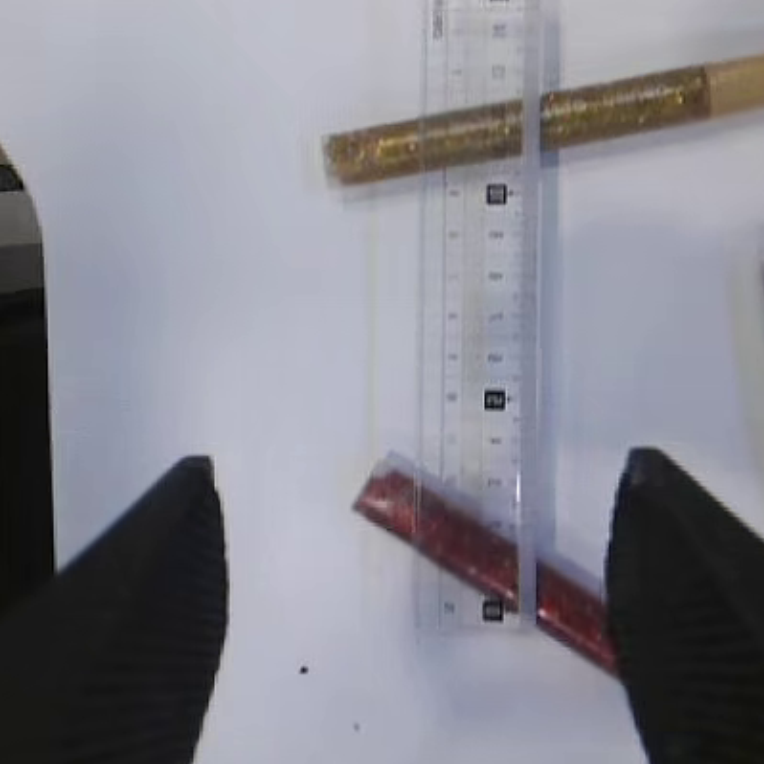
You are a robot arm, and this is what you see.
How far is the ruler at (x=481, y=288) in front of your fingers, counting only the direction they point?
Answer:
12.2 centimeters.
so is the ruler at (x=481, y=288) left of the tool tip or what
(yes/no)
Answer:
No.
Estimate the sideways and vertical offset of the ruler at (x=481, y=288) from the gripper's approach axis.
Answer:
2.0 centimeters to the right; 3.0 centimeters down.
